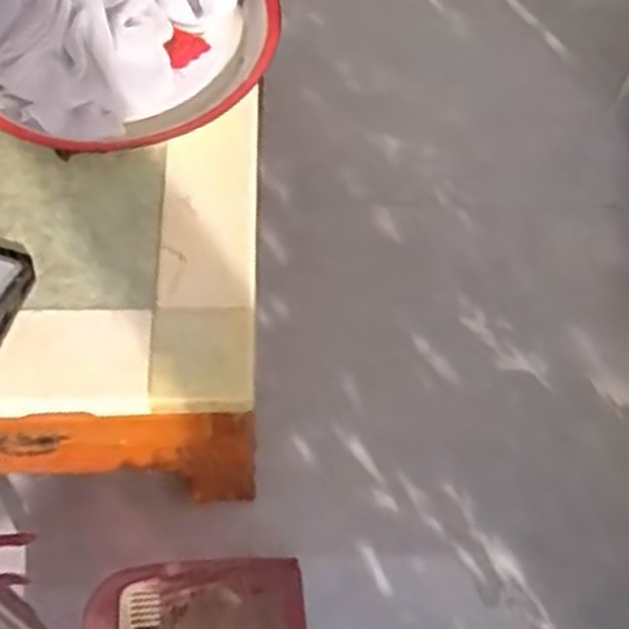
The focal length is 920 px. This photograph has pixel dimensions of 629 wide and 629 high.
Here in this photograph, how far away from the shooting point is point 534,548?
4.334ft

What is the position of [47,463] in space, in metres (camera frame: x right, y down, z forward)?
(-0.304, 0.170, 1.089)

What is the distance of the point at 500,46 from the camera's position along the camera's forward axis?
173.7cm

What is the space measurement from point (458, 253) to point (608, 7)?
82.4cm

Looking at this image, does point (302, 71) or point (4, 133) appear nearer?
point (4, 133)

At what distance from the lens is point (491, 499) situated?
1.337 m

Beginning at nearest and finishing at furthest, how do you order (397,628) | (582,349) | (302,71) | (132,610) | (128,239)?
(128,239) < (132,610) < (397,628) < (582,349) < (302,71)

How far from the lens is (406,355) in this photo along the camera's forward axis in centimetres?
143.3

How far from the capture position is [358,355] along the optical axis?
4.738 feet

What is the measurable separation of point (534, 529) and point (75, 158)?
818mm

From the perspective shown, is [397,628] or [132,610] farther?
[397,628]

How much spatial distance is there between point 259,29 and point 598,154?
0.720 metres

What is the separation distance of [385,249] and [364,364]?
0.681ft

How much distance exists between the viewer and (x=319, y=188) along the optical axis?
61.20 inches

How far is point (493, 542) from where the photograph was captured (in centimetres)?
130.5

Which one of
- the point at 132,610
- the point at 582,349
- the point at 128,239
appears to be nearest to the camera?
the point at 128,239

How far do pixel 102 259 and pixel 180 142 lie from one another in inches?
5.99

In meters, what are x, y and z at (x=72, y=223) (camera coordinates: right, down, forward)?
(-0.260, -0.098, 1.007)

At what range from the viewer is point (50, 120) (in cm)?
103.4

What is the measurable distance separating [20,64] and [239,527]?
67.9 centimetres

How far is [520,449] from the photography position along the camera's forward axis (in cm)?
136.4

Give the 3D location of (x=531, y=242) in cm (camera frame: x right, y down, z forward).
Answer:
(36.4, -12.1, 151.8)
